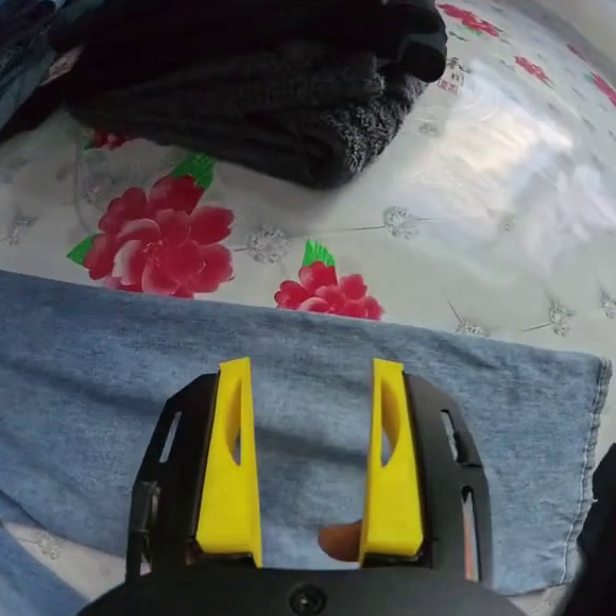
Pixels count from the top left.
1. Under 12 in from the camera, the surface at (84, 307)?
Yes.
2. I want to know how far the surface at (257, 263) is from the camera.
8.9 in.
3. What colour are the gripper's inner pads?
Yellow
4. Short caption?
Gripper above denim on a floral cover
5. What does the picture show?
A black and yellow gripper is held over blue denim laid on a shiny white cover with red flowers, with folded dark fabric behind it.
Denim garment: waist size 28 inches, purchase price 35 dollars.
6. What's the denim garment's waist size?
The denim garment's waist size is 28 inches.
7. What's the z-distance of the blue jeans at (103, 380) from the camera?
7.4 in.
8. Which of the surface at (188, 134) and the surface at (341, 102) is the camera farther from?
The surface at (188, 134).
